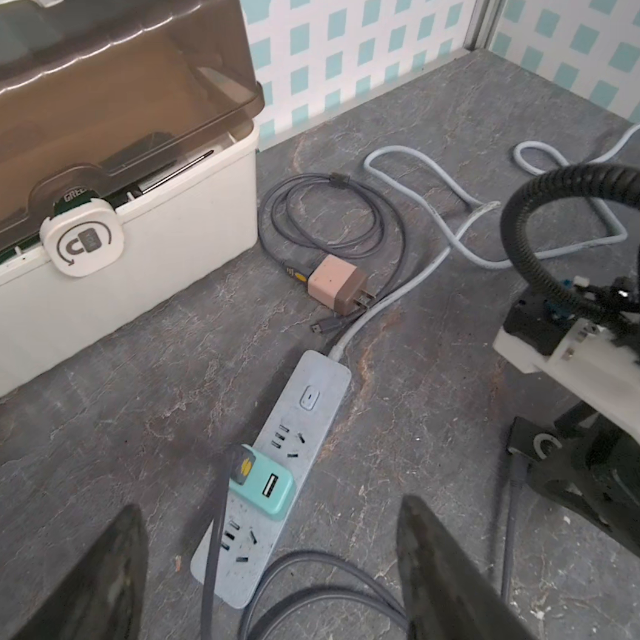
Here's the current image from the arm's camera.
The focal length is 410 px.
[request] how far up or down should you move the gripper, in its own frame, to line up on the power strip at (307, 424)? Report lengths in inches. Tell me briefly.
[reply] Go 5.3 in down.
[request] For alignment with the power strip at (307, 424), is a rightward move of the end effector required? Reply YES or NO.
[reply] YES.
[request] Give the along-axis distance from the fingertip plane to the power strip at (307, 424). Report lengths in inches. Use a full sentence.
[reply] The fingertips would come level with the power strip at (307, 424) after a forward move of 6.9 in.
